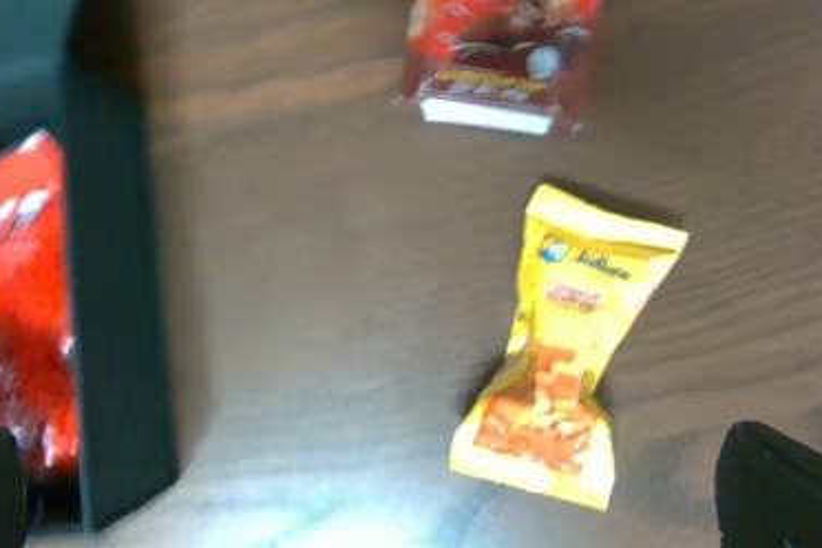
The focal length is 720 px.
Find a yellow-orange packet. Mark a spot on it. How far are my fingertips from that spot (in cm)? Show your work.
Where the fingertips would meet: pixel (358, 481), depth ≈ 9.5 cm
Yellow-orange packet: pixel (599, 255), depth ≈ 29.8 cm
Forward = object depth − fingertip depth = 29.8 − 9.5 = 20.3 cm
Right of the fingertips ≈ 10.0 cm
Down from the fingertips ≈ -1.9 cm
Distance = √(forward² + right² + down²) = √(20.3² + 10.0² + (-1.9)²) = 22.7 cm
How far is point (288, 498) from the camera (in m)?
0.328
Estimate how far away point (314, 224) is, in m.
0.339
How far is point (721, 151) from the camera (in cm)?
31.6
